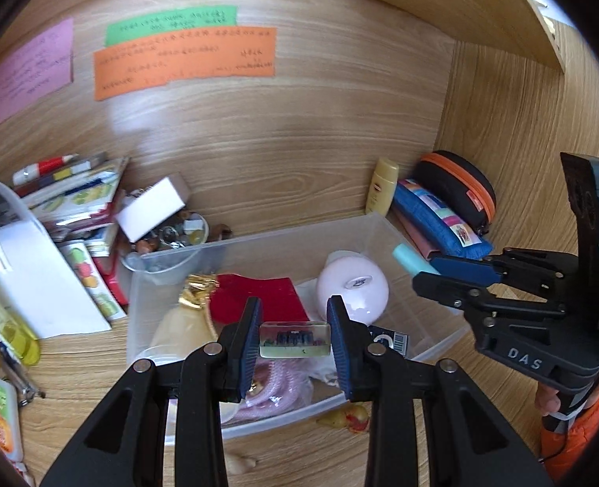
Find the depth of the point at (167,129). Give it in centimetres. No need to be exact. 22 centimetres
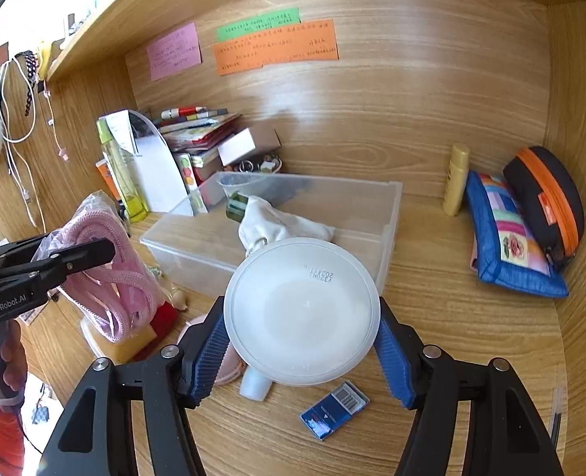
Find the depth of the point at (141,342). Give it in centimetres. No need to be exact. 20 centimetres
